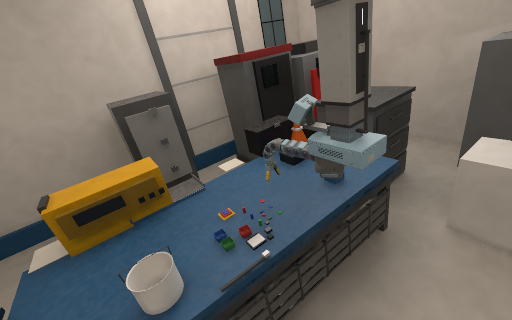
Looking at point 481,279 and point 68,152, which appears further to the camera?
point 68,152

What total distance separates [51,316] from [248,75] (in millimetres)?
3553

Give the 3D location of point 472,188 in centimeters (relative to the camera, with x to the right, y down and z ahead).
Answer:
(205.7, 27.1, 221.2)

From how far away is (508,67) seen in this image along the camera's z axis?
267.0 centimetres

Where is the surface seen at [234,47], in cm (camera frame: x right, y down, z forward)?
(-45.6, -238.6, 493.8)

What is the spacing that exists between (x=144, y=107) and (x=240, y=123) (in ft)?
6.008

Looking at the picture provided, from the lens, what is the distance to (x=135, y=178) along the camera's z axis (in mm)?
2074

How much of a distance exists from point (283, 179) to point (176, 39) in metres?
3.499

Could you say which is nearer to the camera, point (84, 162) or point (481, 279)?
point (481, 279)

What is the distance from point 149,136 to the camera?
3.271 metres

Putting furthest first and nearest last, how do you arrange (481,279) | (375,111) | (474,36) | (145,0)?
(145,0) → (474,36) → (375,111) → (481,279)

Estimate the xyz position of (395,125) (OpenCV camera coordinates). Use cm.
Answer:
(178.9, -44.2, 298.7)

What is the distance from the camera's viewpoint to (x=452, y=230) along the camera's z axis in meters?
2.508

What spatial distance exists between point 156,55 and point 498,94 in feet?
16.328

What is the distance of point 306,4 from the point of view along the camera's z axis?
536.7 cm

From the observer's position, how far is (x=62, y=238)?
6.136 feet

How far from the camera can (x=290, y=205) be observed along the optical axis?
200.8 centimetres

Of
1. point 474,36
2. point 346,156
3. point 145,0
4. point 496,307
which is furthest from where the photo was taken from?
point 145,0

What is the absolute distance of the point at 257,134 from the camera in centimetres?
285.4

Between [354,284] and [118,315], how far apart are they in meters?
1.932

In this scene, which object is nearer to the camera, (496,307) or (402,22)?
(496,307)

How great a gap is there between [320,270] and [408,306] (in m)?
0.765

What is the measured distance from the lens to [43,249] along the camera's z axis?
210.5 centimetres
